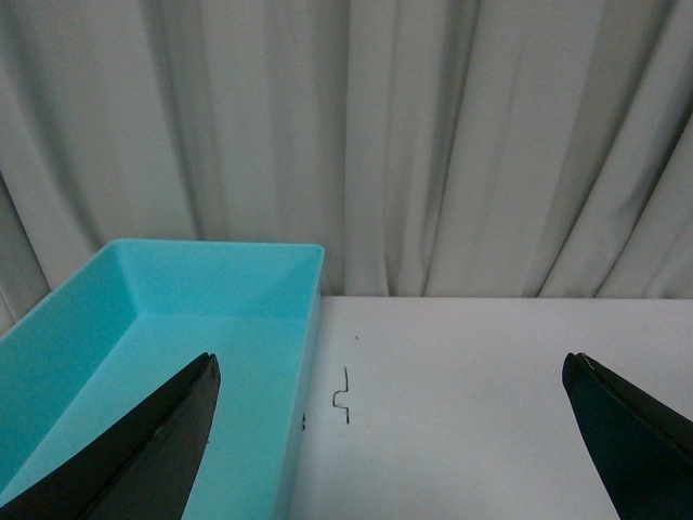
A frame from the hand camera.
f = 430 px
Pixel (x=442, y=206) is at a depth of 49.9 cm.
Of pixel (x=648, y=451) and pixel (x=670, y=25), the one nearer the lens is pixel (x=648, y=451).
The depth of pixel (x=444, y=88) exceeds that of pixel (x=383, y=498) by 9.0 cm.
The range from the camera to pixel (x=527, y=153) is 45.6 cm.
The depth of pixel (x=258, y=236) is 52.2 cm.
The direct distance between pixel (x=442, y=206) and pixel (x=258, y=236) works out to 22.1 cm.
